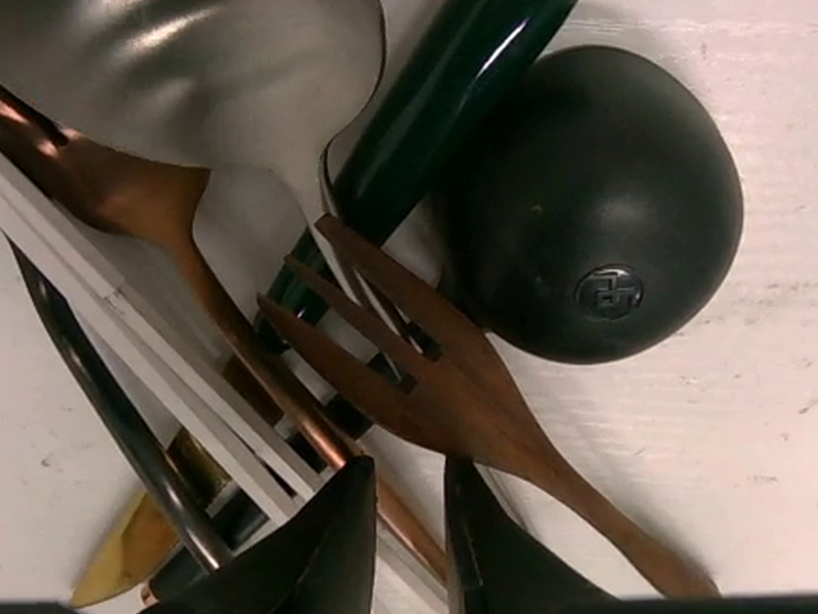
As pictured, is the black spoon at x=601, y=201 to the right or the left of the gripper fingers? -> Right.
To place the copper fork at x=433, y=369 at the black spoon at x=601, y=201, would a person move it down or up in the picture? -> Up.
Relative to the silver spoon at x=152, y=32, is the gripper on the right or the left in this photo? -> Right.
The dark green handle at x=461, y=60 is fixed in place; which horizontal direction should the silver spoon at x=152, y=32 be shifted to reach it? -> Right.
For the black spoon at x=601, y=201 to end up at the copper fork at x=433, y=369, does it shift right or left? -> Left.
In the photo, compared with the copper fork at x=433, y=369, is the dark green handle at x=461, y=60 down or up? -> Up.
If someone slid the black spoon at x=601, y=201 over to the silver spoon at x=152, y=32, would it travel up or down in the frame? -> Up.
